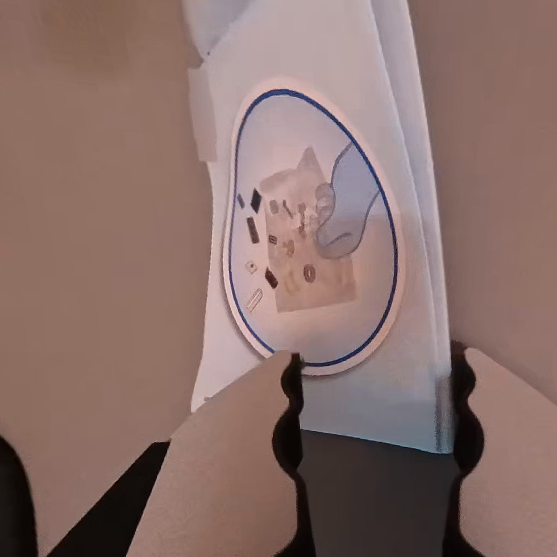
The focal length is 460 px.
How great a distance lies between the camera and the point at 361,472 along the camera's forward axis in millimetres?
144

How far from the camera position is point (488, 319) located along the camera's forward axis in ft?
0.44

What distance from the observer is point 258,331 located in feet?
0.58

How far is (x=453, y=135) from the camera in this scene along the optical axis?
155mm

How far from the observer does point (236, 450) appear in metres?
0.09

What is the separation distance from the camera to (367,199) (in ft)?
0.50

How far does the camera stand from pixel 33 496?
23.4 centimetres

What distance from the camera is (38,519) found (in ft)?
0.75

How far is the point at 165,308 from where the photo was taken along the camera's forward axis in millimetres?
211

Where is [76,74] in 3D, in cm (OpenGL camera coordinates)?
(-8.8, 8.9, -27.3)
